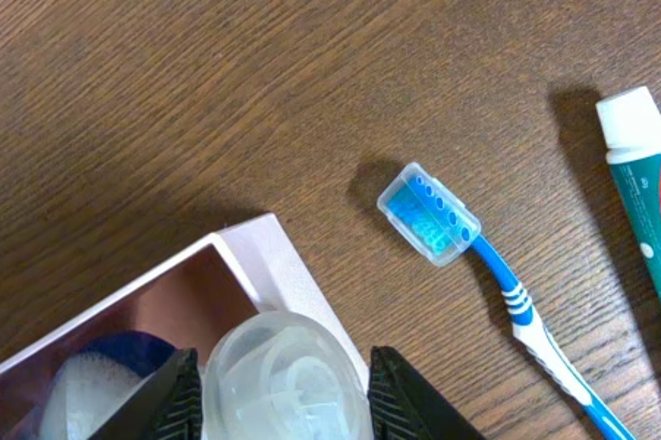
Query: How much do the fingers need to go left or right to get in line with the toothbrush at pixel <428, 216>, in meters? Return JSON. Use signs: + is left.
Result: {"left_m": -0.051}
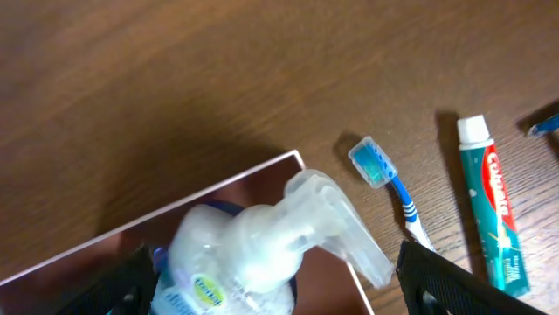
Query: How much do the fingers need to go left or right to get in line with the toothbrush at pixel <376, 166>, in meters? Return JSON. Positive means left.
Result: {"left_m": -0.073}
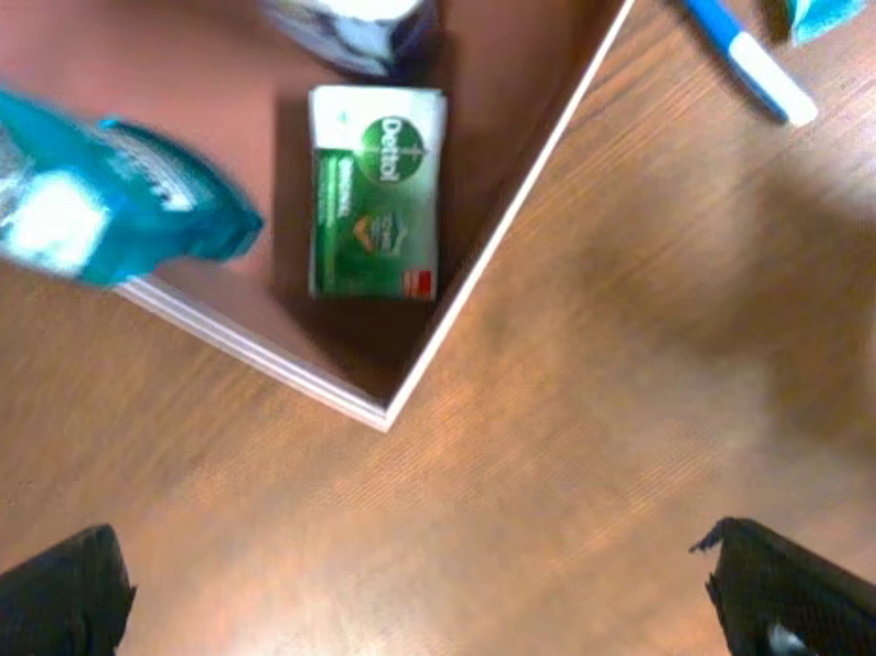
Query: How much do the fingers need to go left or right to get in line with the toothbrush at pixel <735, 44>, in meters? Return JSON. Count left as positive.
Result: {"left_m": -0.133}
